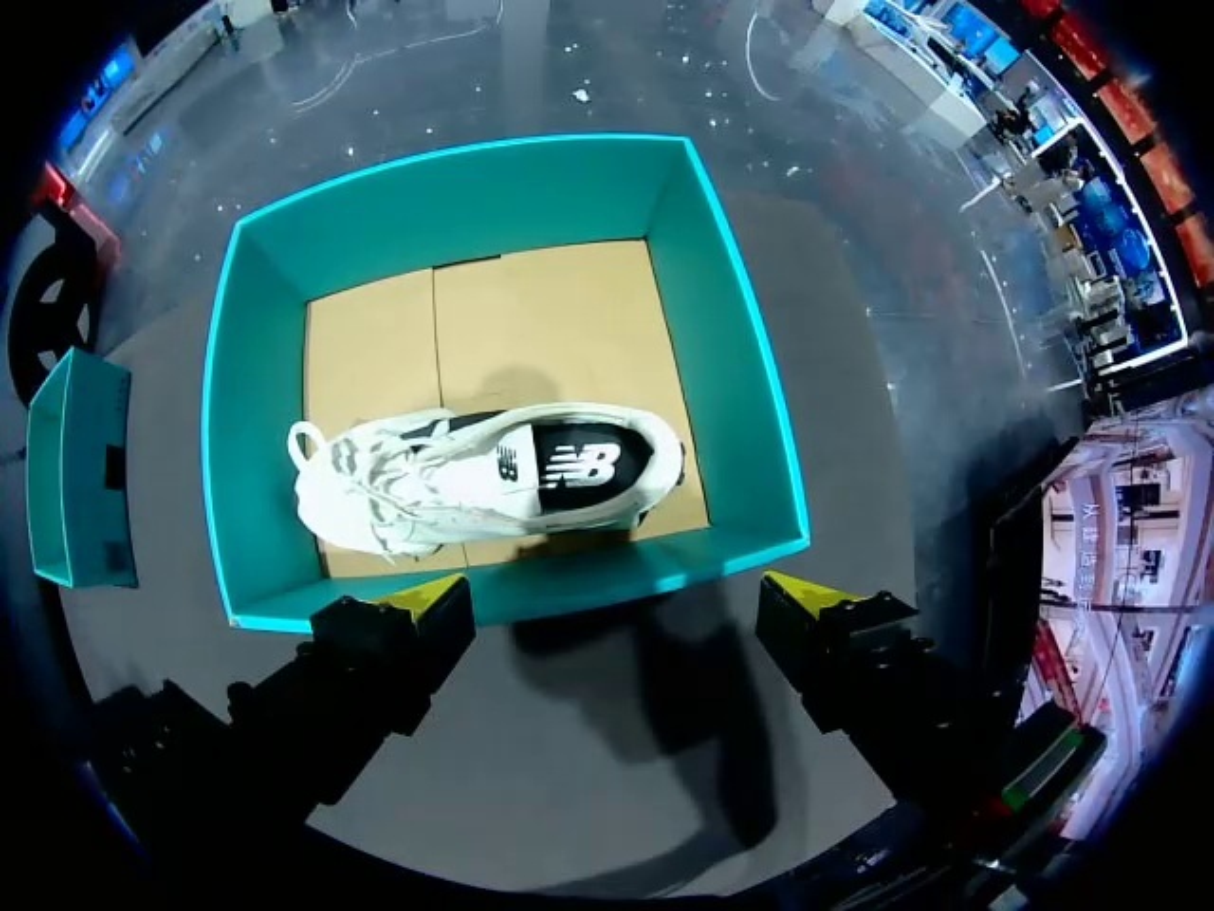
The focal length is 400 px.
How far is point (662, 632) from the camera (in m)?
0.324
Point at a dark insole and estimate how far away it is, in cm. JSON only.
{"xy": [588, 464], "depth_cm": 28.0}
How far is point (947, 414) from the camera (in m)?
1.401
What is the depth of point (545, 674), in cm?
30.2
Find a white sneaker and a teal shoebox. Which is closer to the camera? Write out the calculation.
White sneaker: pixel (420, 483), depth ≈ 23.0 cm
Teal shoebox: pixel (461, 204), depth ≈ 26.3 cm
Depths: 23.0 < 26.3
Closer to the camera: white sneaker
